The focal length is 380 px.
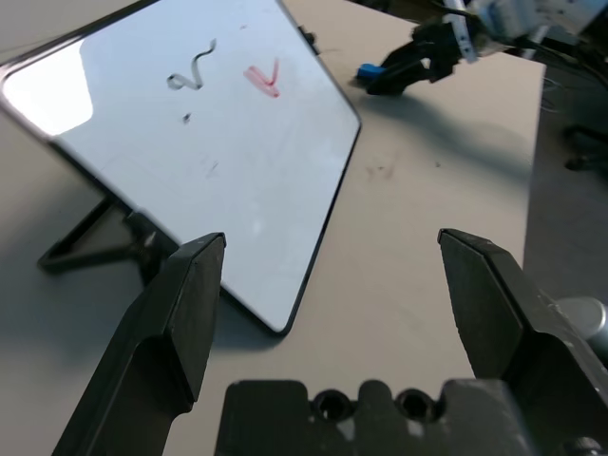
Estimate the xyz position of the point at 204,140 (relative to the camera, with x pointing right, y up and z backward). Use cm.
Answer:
(-2.8, 2.6, -10.7)

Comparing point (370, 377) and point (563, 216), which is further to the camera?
point (563, 216)

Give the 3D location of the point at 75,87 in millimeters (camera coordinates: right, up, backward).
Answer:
(-50, 32, -82)

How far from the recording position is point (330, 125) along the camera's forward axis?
0.17 m

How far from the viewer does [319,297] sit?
4.80 inches

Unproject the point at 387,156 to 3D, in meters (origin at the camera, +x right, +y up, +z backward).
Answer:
(0.040, 0.035, -0.178)

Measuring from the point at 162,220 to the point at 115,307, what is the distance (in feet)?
0.13

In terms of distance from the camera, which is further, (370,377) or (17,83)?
(370,377)

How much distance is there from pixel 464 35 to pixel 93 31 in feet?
0.56

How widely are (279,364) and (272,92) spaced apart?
0.10m

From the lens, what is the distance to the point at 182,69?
108mm

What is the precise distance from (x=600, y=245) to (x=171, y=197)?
87.6cm

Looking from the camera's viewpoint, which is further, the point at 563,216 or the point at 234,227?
the point at 563,216

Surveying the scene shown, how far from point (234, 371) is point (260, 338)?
0.039 ft

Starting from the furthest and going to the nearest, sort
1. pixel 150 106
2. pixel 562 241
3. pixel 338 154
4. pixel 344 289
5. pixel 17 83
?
pixel 562 241, pixel 338 154, pixel 344 289, pixel 150 106, pixel 17 83

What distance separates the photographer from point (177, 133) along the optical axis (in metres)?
0.10

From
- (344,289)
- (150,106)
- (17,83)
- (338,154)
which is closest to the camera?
(17,83)

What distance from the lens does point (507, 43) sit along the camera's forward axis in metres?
0.18

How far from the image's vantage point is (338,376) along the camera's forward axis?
0.348ft

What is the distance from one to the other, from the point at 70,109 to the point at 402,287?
0.11 metres

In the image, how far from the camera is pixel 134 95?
9.3cm

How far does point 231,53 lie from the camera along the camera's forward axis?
0.416 ft

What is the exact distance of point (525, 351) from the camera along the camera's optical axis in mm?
63
